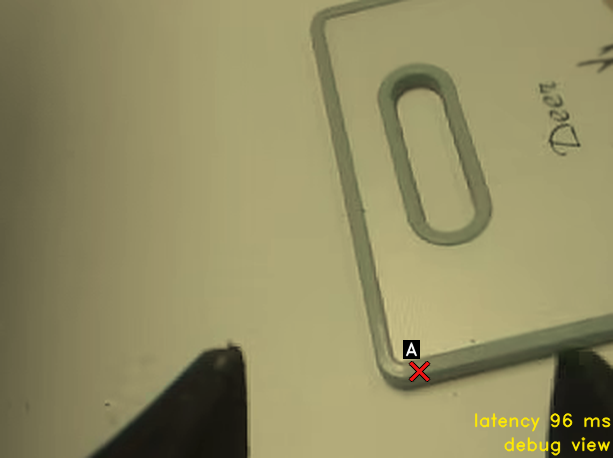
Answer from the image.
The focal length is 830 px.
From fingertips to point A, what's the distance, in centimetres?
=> 21.8
